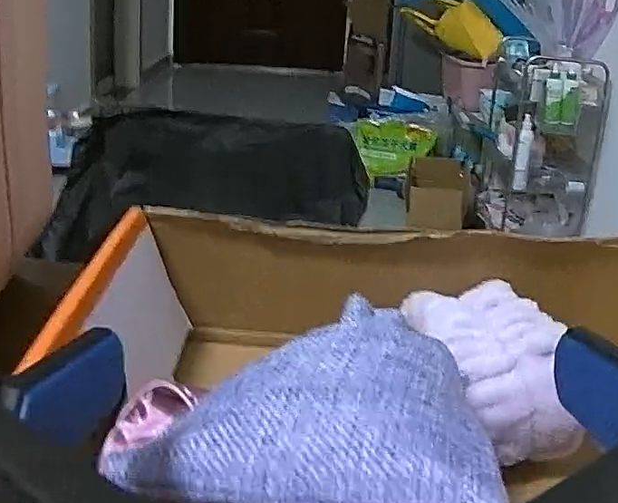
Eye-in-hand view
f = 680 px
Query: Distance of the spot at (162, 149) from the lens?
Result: Estimated at 110.5 centimetres.
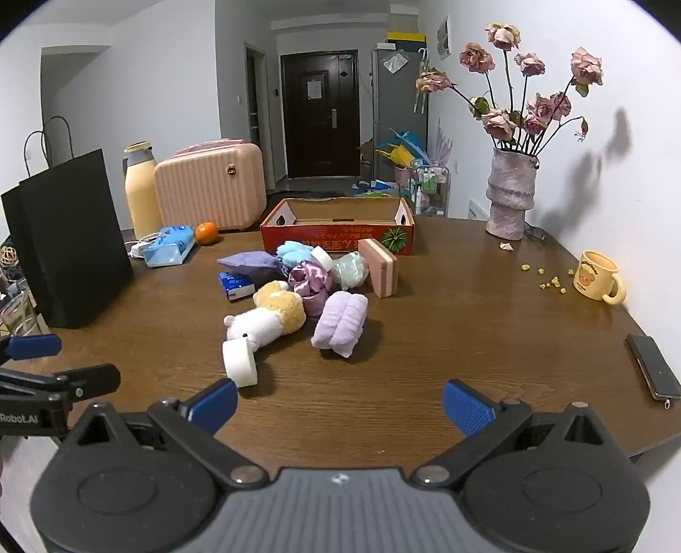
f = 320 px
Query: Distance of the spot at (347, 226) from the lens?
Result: Estimated at 65.2 centimetres.
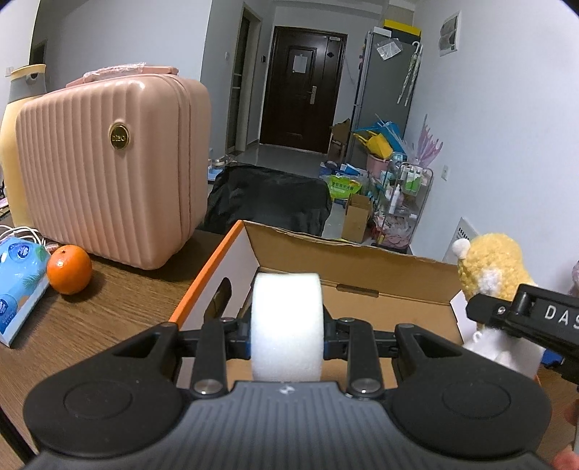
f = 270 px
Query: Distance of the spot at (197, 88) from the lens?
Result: Estimated at 28.0 centimetres.
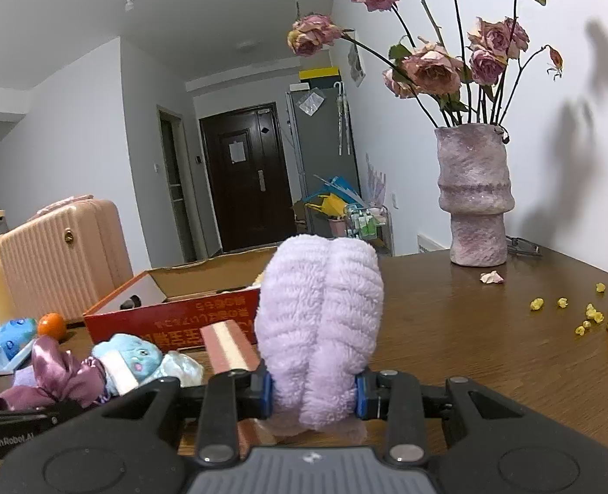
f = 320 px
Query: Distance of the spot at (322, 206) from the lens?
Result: Estimated at 279.1 centimetres.
